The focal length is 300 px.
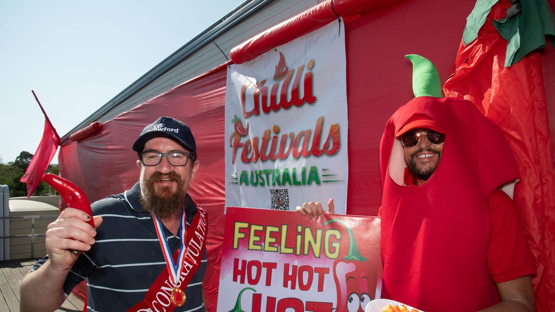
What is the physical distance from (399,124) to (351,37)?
1.39 metres

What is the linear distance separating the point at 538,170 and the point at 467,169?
0.51 m

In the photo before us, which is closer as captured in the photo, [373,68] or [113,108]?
[373,68]

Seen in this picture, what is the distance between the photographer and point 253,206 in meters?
3.34

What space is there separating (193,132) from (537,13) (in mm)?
3907

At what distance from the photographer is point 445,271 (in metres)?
1.27

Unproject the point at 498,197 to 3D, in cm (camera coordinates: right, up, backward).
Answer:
(101, -19, -138)

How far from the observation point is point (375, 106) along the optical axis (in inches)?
95.3

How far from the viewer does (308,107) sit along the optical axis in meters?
2.84

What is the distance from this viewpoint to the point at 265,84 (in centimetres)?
332

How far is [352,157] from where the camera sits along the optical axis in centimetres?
256

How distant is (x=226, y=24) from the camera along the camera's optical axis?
207 inches

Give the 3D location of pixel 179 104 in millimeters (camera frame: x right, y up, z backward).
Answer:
(-1542, 807, -4738)

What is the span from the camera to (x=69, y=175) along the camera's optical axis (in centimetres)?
982

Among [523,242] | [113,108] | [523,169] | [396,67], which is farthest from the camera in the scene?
[113,108]

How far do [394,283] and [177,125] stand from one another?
155 cm

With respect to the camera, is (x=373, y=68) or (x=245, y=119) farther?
(x=245, y=119)

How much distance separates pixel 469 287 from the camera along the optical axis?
49.8 inches

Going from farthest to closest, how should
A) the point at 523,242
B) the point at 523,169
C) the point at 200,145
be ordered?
the point at 200,145, the point at 523,169, the point at 523,242

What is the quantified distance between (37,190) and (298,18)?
4708cm

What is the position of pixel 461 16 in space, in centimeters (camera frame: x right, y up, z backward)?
(121, 91, -198)

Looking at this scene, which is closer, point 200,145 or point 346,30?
point 346,30

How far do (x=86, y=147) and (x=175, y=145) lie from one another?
7595 millimetres
